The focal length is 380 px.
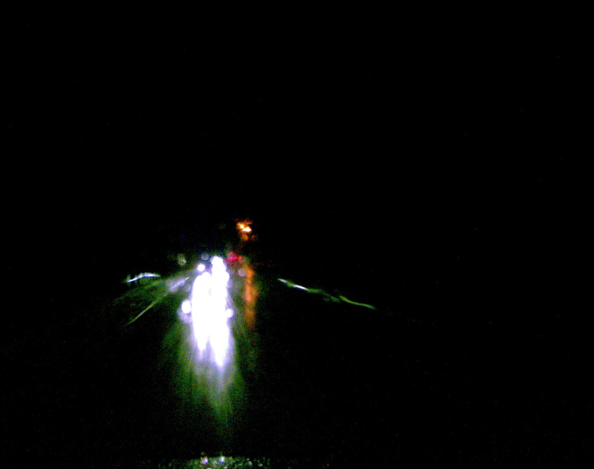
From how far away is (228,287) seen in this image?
21345 millimetres

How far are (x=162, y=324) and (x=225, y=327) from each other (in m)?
1.76

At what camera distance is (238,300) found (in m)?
14.9

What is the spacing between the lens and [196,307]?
41.8 feet

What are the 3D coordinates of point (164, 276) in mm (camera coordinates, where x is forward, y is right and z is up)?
(32203, -11664, -3692)

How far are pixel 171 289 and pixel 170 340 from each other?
38.6 ft

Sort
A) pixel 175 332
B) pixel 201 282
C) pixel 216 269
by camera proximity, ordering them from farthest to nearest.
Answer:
pixel 216 269 → pixel 201 282 → pixel 175 332

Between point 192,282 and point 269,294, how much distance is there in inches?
399

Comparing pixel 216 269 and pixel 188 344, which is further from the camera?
pixel 216 269

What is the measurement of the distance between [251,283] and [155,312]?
12903 millimetres

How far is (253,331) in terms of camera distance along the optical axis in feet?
28.6

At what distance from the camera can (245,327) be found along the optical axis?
30.0 feet

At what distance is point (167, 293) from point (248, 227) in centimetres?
5163

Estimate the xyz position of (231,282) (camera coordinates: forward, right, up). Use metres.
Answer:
(24.98, -4.28, -3.20)

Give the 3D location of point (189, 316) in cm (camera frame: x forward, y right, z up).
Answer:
(1070, -312, -243)

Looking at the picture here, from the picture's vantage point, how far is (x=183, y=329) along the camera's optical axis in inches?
345

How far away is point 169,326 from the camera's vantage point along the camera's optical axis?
9.08 metres

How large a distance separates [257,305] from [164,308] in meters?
3.32

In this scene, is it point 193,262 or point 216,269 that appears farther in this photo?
point 193,262

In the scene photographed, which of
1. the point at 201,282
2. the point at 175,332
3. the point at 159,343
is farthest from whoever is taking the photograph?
the point at 201,282

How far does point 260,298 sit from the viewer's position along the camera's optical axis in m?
15.8

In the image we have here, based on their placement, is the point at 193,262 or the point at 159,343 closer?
the point at 159,343

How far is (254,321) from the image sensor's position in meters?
9.97
